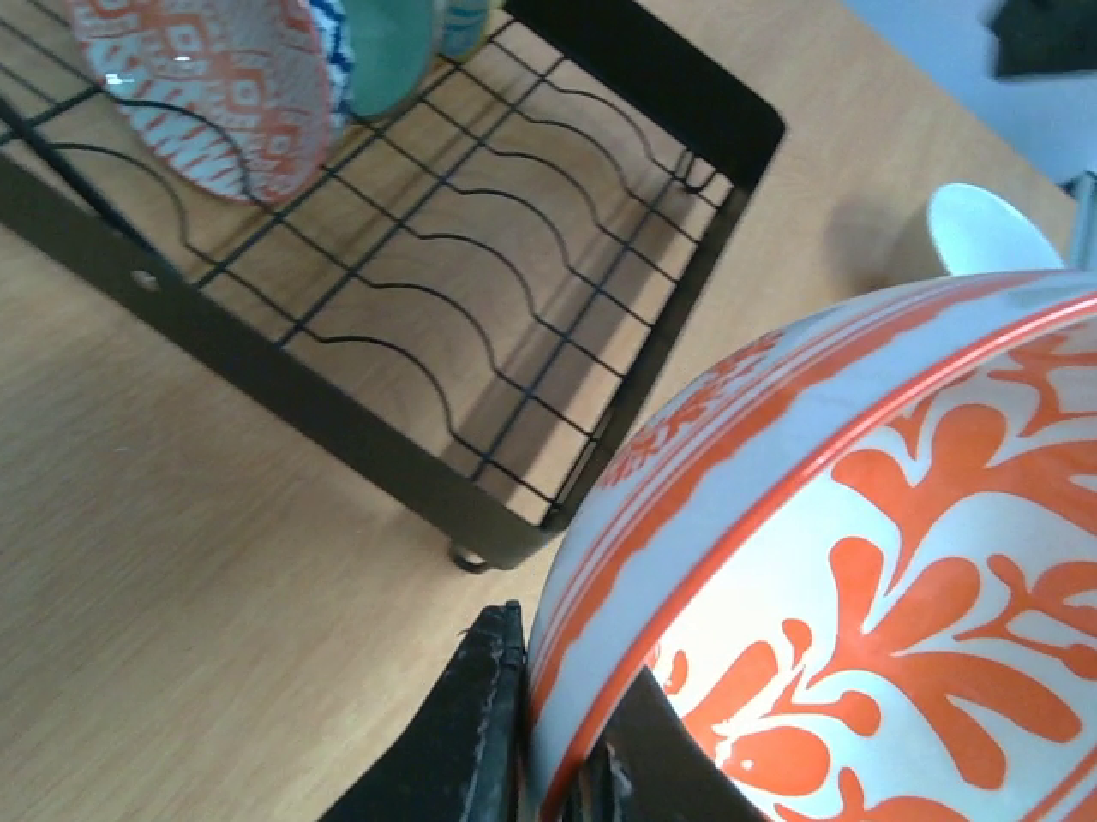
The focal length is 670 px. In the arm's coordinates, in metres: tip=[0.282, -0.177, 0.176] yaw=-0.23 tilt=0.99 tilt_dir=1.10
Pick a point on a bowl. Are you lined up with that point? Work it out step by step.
Bowl: pixel (840, 547)
Spot straight below the gripper: (547, 643)
Error right in the image ≈ 0.052 m
Error up in the image ≈ 0.018 m
Image right, in the arm's axes = (cos(yaw), sin(yaw)) = (cos(-0.23), sin(-0.23)) = (0.974, -0.228)
Image up, in the arm's axes = (-sin(yaw), cos(yaw)) = (0.228, 0.974)
Move = error right × image right + error up × image up = 0.052 × (0.974, -0.228) + 0.018 × (0.228, 0.974) = (0.055, 0.006) m
Target = tip + move = (0.282, -0.177) + (0.055, 0.006) = (0.337, -0.171) m
Length of the move = √(0.055² + 0.006²) = 0.055 m
Lined up (within 0.02 m)? 0.055 ≥ 0.02, so no
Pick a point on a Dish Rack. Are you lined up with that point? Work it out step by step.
Dish Rack: pixel (458, 312)
Spot straight below the gripper: (547, 643)
Error right in the image ≈ 0.012 m, after correcting for the viewing angle (in raw pixels, the point is left of the landing spot)
Error up in the image ≈ 0.169 m
Image right, in the arm's axes = (cos(yaw), sin(yaw)) = (cos(-0.23), sin(-0.23)) = (0.974, -0.228)
Image up, in the arm's axes = (-sin(yaw), cos(yaw)) = (0.228, 0.974)
Move = error right × image right + error up × image up = 0.012 × (0.974, -0.228) + 0.169 × (0.228, 0.974) = (0.050, 0.162) m
Target = tip + move = (0.282, -0.177) + (0.050, 0.162) = (0.332, -0.015) m
Length of the move = √(0.050² + 0.162²) = 0.170 m
Lined up (within 0.02 m)? 0.170 ≥ 0.02, so no
